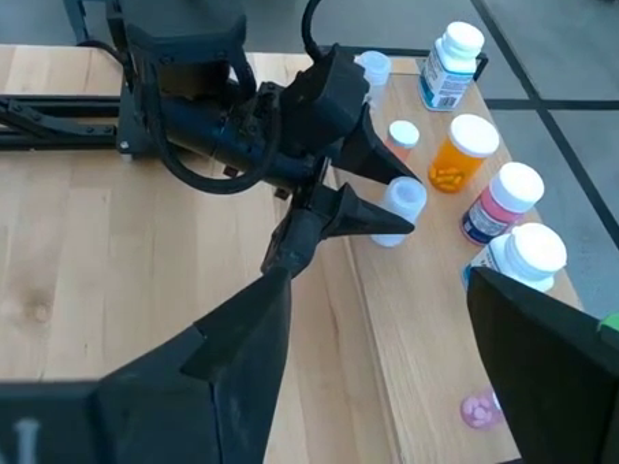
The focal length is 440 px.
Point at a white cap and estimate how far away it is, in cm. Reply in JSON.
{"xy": [473, 133], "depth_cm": 38.5}
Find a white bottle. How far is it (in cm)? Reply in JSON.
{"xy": [450, 66], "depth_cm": 44.1}
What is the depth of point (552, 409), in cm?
7.1
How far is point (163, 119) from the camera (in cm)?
27.1
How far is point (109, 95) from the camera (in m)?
0.604
